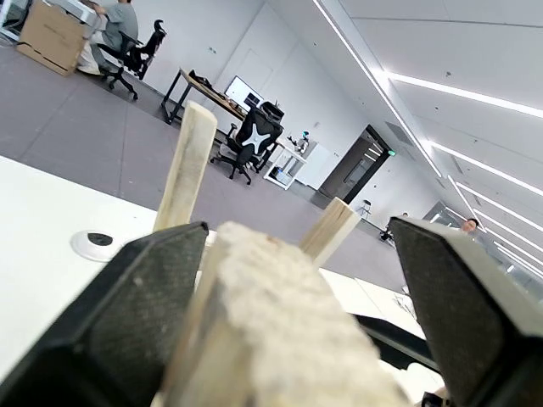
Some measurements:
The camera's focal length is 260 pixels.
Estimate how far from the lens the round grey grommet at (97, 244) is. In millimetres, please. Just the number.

343

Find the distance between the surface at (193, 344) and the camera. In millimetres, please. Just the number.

62

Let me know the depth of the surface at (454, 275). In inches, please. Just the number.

2.4

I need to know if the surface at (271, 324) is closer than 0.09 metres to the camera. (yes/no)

yes

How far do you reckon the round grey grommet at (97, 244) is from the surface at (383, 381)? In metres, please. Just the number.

0.386

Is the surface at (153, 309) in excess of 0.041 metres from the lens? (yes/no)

yes

